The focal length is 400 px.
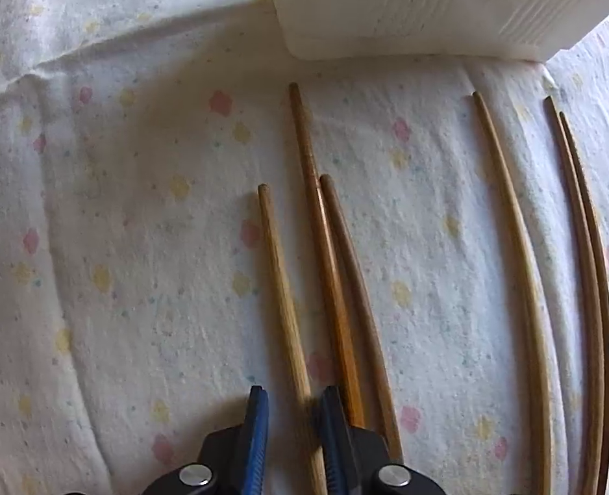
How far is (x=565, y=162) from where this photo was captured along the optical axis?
0.15m

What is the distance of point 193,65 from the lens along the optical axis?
0.14 metres

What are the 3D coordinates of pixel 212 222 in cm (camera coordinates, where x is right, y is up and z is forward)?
(-3.1, 0.9, 13.3)

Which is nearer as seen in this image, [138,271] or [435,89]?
[138,271]

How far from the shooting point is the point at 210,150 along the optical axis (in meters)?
0.14

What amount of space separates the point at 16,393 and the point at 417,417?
15.2cm

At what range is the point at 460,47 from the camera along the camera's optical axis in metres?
0.14

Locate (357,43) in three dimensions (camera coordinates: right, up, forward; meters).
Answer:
(0.020, 0.078, 0.138)

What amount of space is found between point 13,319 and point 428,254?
0.517 ft

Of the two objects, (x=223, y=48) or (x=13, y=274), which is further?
(x=223, y=48)

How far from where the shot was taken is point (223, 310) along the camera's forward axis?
0.13 m

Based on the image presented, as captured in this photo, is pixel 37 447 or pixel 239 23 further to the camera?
pixel 239 23

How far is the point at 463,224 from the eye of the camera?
0.14m

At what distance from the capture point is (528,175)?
0.14 m

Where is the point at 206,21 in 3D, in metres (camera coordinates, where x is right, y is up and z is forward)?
(-0.040, 0.097, 0.147)

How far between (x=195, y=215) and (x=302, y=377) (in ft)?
0.21

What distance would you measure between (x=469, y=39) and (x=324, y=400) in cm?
14.8

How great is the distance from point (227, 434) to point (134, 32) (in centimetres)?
16.1

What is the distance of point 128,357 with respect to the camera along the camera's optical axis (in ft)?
0.41

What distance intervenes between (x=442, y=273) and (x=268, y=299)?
6.2 centimetres

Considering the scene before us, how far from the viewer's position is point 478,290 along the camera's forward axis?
13.7cm
